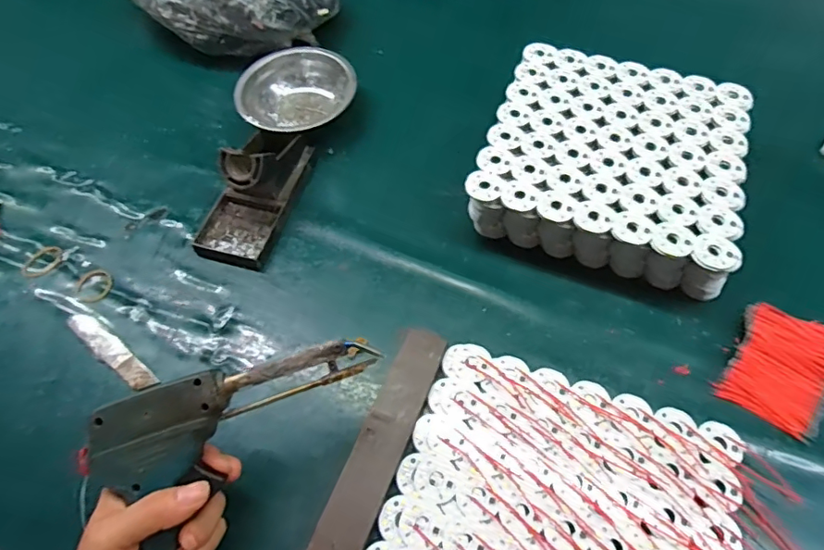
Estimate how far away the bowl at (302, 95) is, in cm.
60.1
